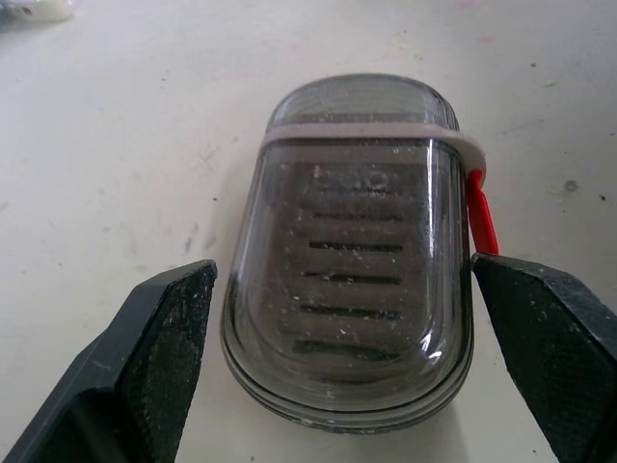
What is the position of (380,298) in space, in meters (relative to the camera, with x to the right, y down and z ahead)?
(0.016, 0.015, 0.089)

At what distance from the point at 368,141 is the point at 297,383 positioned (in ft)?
0.23

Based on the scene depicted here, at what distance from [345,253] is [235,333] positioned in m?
0.04

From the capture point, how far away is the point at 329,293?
92 millimetres

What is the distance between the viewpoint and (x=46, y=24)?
0.28 metres

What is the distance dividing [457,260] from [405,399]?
3.4cm

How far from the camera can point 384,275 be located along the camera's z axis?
0.300ft

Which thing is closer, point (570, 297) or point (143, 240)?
point (570, 297)

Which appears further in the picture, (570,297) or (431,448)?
(431,448)

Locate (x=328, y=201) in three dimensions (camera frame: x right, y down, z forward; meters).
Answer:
(0.005, -0.009, 0.104)

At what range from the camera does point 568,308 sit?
65mm

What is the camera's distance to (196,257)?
0.14m

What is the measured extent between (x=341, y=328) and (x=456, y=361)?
26 millimetres

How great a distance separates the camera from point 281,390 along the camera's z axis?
88mm

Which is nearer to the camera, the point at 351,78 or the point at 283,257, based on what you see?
the point at 283,257

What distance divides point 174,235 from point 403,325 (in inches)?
4.04

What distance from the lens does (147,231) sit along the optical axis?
0.15 meters

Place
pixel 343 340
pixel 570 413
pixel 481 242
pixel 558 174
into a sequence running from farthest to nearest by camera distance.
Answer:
1. pixel 558 174
2. pixel 481 242
3. pixel 343 340
4. pixel 570 413

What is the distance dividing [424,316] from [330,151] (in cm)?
5.4

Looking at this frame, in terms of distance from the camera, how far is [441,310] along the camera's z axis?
0.280 feet

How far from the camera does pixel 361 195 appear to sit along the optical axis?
0.339ft

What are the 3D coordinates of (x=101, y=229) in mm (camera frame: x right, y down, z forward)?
(-90, -1, 161)

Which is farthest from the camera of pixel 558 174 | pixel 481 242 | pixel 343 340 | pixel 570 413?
pixel 558 174
